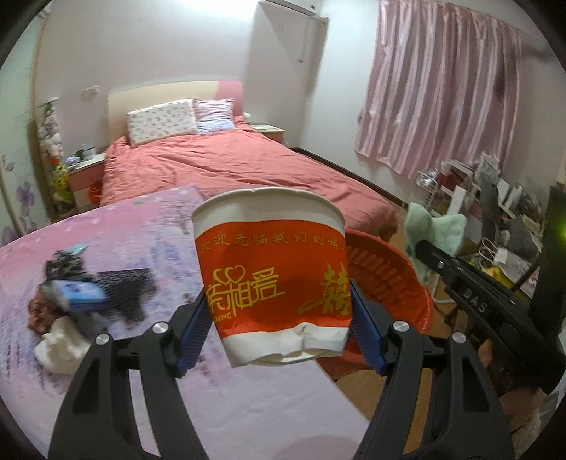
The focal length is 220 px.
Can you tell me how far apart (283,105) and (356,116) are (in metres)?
0.973

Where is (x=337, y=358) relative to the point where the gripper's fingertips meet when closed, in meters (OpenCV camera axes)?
(0.068, 0.119, 0.093)

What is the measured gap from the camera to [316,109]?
2669mm

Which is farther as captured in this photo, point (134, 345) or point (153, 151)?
point (153, 151)

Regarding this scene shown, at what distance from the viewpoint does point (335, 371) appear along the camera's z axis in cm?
26.0

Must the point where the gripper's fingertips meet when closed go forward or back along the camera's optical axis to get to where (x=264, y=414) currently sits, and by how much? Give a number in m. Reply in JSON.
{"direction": "forward", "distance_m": 0.025}

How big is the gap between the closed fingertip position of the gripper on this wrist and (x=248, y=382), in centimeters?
13.4

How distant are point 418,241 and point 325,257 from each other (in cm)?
12.3

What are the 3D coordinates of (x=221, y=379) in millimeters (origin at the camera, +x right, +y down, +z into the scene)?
(-62, 152, 179)

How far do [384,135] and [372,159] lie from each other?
34.9 centimetres

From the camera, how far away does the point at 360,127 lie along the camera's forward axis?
223.1 cm

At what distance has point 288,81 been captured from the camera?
2.380 m

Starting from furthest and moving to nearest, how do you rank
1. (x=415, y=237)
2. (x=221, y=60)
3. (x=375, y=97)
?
(x=375, y=97)
(x=221, y=60)
(x=415, y=237)

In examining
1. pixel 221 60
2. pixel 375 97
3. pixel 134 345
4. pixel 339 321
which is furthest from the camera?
pixel 375 97

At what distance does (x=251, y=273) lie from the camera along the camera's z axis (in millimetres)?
87

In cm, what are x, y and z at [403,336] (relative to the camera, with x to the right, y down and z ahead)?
(4.5, 3.9, 6.4)

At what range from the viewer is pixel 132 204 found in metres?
0.394

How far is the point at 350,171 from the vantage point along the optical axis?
2631 millimetres

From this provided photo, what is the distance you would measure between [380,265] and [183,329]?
42.5cm

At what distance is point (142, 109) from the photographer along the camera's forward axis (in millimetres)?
1441

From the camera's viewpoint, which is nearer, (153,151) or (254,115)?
(153,151)

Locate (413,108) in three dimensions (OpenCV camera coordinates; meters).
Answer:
(1.361, -1.269, 1.677)

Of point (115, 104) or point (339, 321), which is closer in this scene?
point (339, 321)

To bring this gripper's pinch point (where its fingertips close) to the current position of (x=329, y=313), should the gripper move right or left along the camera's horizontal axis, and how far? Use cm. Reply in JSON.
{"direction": "right", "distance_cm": 2.1}

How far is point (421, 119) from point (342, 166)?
1259 mm

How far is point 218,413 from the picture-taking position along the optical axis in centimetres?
14.8

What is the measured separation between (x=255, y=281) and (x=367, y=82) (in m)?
2.795
